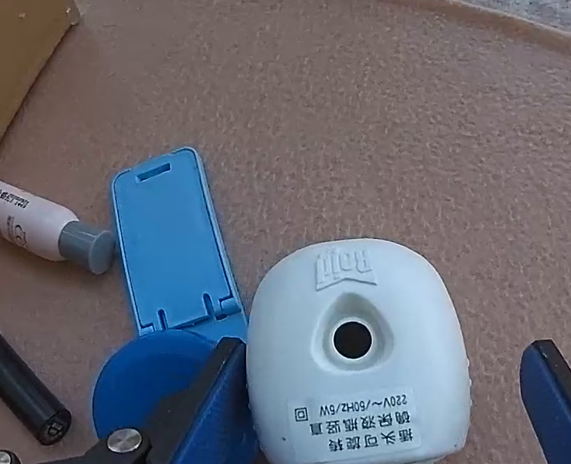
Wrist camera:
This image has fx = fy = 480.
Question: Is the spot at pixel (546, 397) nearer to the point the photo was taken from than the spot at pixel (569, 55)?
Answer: Yes

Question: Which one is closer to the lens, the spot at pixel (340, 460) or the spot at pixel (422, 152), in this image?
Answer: The spot at pixel (340, 460)

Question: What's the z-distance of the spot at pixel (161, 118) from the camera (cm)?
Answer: 18.8cm

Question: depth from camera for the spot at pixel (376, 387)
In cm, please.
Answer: 9.0cm

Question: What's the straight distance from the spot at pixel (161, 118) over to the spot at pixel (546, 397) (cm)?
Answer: 16.7cm

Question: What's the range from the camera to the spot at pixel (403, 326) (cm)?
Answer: 9.6cm

